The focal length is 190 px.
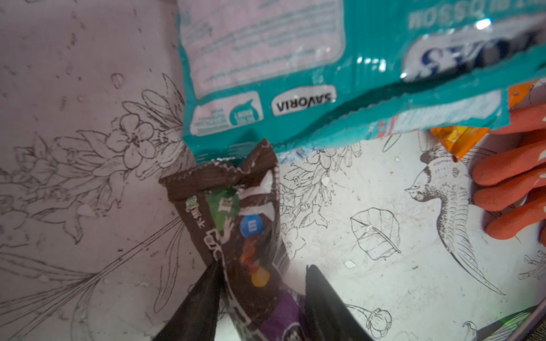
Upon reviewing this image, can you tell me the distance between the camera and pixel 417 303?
144 mm

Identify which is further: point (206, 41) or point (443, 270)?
point (443, 270)

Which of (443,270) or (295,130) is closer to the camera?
(295,130)

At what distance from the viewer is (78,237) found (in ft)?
0.28

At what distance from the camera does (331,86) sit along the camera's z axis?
0.06 meters

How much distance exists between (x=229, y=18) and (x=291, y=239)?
0.10 meters

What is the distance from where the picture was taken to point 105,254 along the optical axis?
0.293 feet

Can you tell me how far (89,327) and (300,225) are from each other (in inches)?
4.44

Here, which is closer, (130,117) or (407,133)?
(130,117)

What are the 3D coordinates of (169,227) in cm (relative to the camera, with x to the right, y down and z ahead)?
(-4.7, 2.9, 9.6)

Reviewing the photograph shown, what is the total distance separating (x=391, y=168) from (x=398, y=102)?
0.295 ft

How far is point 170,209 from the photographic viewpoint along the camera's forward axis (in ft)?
0.32

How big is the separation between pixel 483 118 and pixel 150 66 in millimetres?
175

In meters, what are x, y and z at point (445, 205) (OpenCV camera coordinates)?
(0.145, 0.029, 0.151)

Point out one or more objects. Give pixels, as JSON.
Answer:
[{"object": "orange rubber glove", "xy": [508, 189]}]

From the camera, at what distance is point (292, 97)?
66mm

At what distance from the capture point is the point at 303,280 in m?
0.12

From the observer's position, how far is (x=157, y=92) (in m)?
0.09
